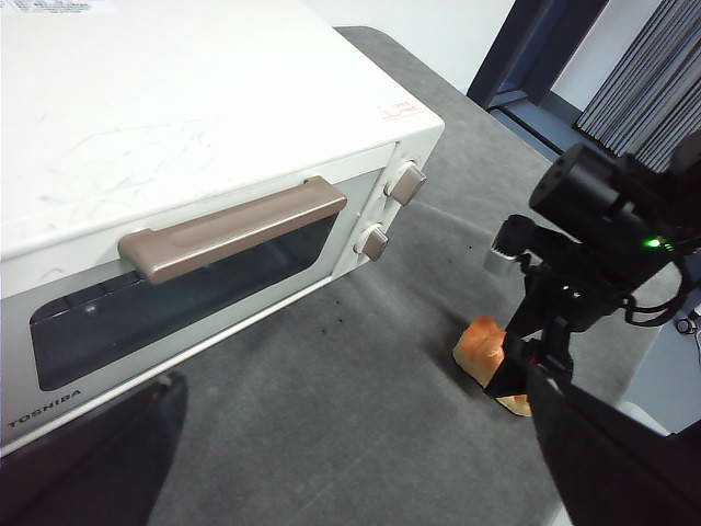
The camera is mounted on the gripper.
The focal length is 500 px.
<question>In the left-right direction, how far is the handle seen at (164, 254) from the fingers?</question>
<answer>left 93 mm</answer>
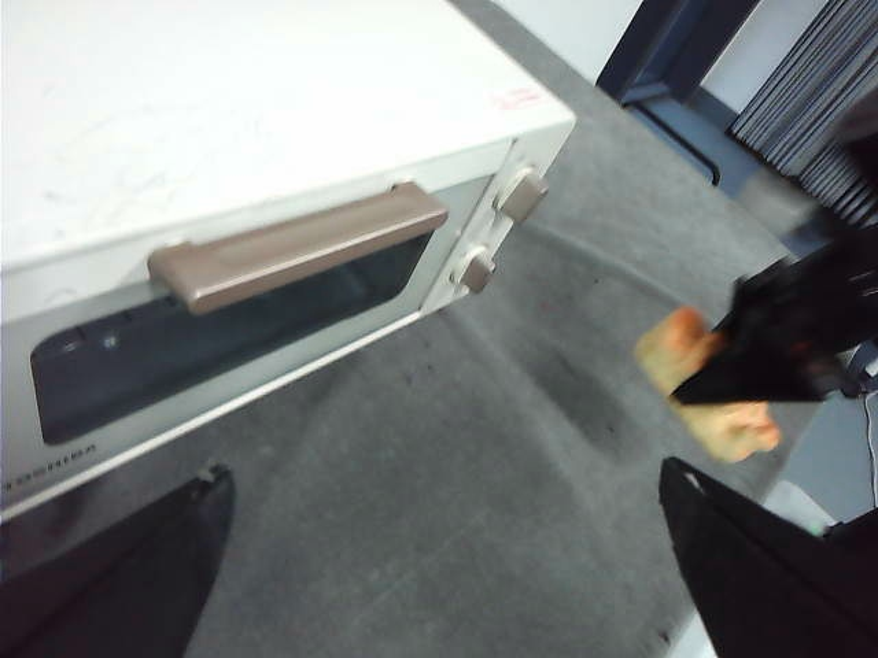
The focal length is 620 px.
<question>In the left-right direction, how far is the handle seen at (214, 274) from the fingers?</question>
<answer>left 85 mm</answer>
